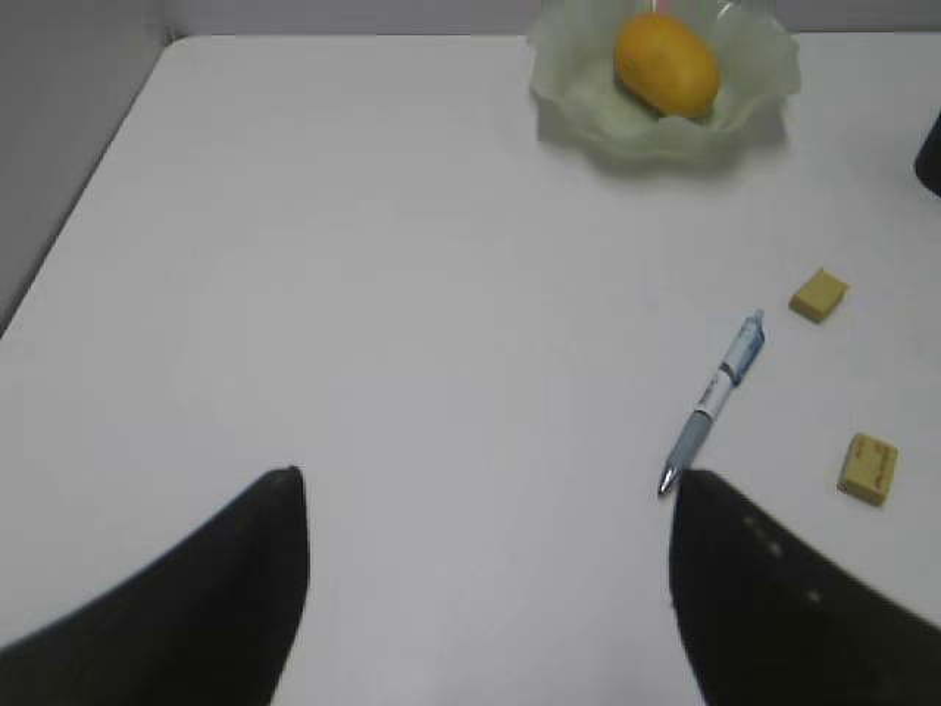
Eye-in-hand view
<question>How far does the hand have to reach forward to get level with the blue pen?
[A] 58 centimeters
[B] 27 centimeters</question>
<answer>B</answer>
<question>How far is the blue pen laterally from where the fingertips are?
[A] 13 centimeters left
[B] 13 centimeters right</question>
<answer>B</answer>
